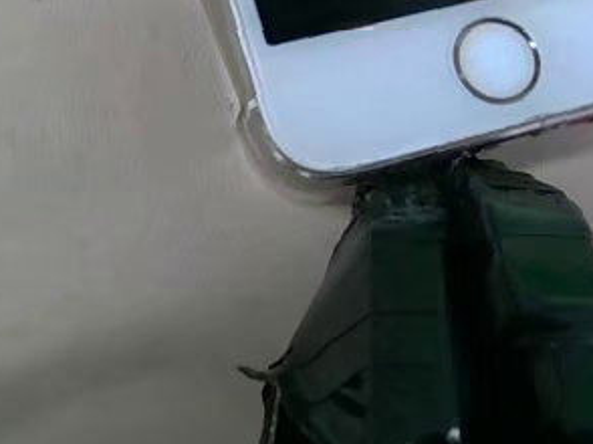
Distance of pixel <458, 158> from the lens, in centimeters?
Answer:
About 8.9 centimeters from the camera.
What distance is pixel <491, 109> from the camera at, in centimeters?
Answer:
About 8.6 centimeters from the camera.
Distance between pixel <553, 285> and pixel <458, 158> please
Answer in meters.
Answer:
Somewhere around 0.027 meters.
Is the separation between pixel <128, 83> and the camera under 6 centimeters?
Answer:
Nope.
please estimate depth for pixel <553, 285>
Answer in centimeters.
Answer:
Pixel <553, 285> sits about 6.5 centimeters away.
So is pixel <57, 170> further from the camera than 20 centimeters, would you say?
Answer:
Nope.
